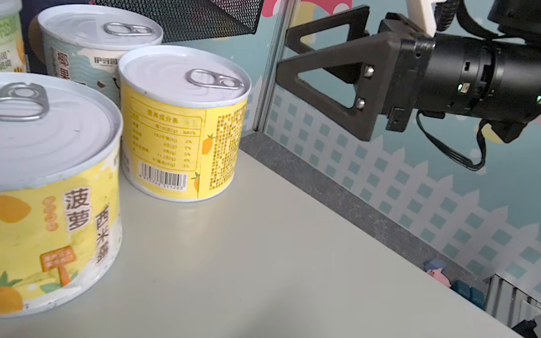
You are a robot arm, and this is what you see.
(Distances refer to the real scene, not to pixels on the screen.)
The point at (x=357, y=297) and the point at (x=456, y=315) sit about 2.3 inches from each other.
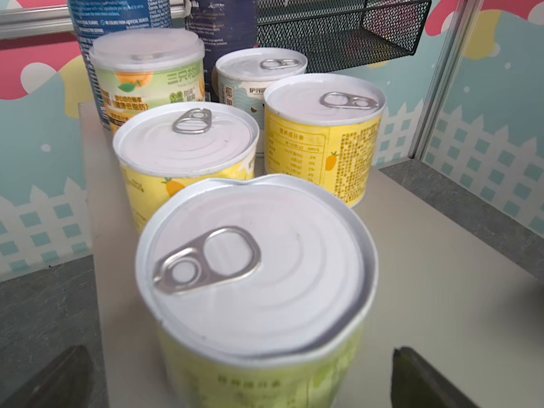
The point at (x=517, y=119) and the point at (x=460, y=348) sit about 31.5 inches from each other.
